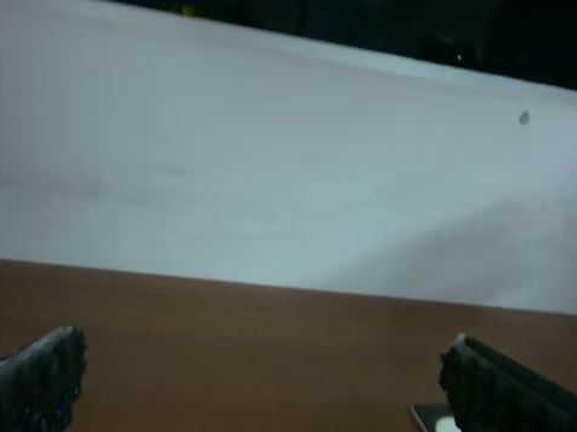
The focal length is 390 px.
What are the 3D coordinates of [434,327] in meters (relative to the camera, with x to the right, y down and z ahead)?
(0.223, 0.170, 0.604)

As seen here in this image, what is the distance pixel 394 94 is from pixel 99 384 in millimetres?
528

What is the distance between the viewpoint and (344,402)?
0.41 meters

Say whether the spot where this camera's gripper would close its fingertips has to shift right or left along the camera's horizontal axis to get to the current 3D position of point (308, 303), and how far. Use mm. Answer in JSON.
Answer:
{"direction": "right", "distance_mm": 35}

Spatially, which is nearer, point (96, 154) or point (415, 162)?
point (96, 154)

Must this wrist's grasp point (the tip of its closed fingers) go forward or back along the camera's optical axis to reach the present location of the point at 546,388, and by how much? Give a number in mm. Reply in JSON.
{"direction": "back", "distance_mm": 25}

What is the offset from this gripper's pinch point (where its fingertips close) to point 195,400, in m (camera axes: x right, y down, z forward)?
(-0.086, 0.146, 0.280)

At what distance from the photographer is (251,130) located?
567 mm

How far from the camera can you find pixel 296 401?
0.40 meters

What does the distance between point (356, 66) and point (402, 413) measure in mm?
447

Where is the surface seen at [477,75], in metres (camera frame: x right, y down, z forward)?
(0.282, -0.211, 0.592)

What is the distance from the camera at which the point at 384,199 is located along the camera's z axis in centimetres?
62.9

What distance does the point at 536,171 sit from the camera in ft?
2.14

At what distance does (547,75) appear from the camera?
712 mm

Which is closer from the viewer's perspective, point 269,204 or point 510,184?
point 269,204

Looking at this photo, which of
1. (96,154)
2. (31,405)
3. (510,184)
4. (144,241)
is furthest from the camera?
(510,184)

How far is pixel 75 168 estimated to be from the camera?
544 millimetres

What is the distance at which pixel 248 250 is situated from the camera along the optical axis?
2.038 feet

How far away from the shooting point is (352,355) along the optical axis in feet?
1.62

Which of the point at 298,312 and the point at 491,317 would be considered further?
the point at 491,317

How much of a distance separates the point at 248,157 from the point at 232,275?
0.632ft

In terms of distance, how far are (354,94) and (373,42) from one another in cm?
15.5

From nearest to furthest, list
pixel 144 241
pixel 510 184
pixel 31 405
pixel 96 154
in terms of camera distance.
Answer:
pixel 31 405 → pixel 96 154 → pixel 144 241 → pixel 510 184

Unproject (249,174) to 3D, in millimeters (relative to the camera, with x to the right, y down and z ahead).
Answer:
(-59, -62, 586)

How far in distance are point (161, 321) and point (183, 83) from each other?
0.32 meters

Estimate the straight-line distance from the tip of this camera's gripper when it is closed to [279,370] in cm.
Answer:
37.5

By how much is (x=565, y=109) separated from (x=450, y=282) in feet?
1.08
